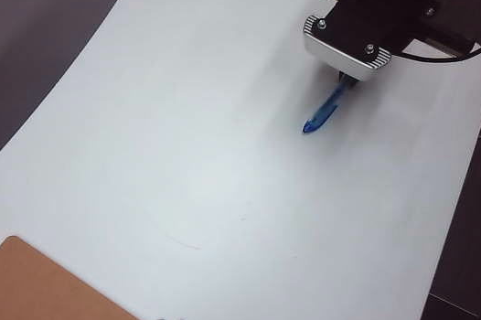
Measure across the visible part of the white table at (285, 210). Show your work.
Real size ≈ 44.0 cm
Edges: (23, 128), (438, 258)
Apparent size = √((438 - 23)² + (258 - 128)²) = 435 px
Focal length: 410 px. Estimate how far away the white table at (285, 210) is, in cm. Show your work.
Distance from the camera = focal length · real size / apparent size = 410 · 44.0 / 435 = 41.5 cm
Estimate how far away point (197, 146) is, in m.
0.442
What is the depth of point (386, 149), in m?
0.433
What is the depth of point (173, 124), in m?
0.455
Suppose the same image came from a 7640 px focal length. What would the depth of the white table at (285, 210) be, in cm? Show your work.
Distance from the camera = focal length · real size / apparent size = 7640 · 44.0 / 435 = 772.8 cm
